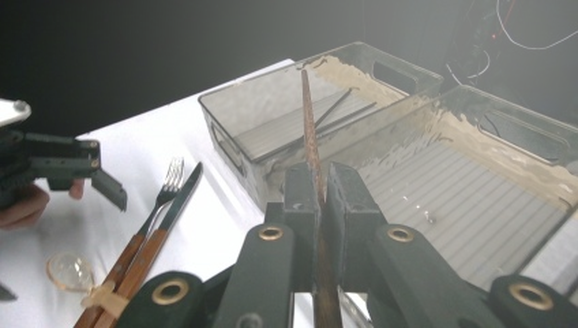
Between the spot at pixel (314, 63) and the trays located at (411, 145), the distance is 18.1 centimeters.
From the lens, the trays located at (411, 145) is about 34.9 centimeters away.
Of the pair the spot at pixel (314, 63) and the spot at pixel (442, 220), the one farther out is the spot at pixel (314, 63).
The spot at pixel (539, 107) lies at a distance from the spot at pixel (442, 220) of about 137.1 centimeters.
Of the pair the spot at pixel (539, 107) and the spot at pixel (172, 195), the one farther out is the spot at pixel (539, 107).
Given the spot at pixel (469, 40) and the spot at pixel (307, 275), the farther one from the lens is the spot at pixel (469, 40).
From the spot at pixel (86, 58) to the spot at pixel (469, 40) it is 155.6 centimeters.
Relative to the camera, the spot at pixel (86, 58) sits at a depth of 72.5 centimeters.
